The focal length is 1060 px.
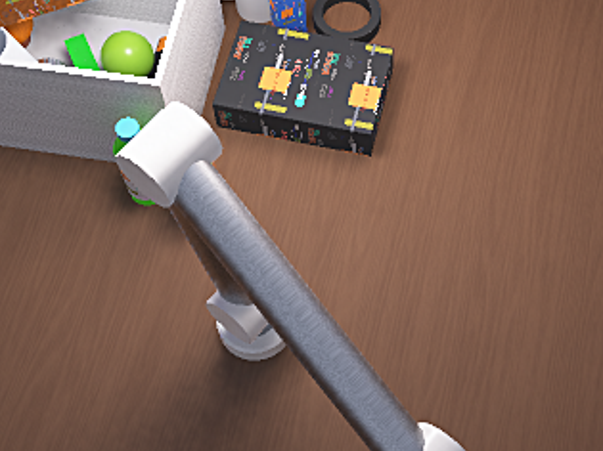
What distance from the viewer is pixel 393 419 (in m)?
1.111

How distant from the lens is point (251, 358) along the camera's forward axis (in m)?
1.393

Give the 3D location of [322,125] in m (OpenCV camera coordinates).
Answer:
(0.030, -0.141, 1.491)

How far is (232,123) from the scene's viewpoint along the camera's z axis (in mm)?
1549

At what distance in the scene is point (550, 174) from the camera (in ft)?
4.943

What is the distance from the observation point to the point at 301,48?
5.092 feet

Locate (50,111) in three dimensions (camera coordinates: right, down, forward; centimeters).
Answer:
(-33.9, -15.4, 145.5)

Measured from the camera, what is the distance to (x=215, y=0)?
5.126ft

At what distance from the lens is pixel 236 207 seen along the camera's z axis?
1104mm

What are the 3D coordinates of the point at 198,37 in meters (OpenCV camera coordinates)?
(-0.144, -0.264, 1.495)

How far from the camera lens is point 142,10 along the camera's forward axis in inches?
64.41

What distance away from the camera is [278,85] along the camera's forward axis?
5.004 ft

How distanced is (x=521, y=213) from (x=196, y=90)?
0.496m
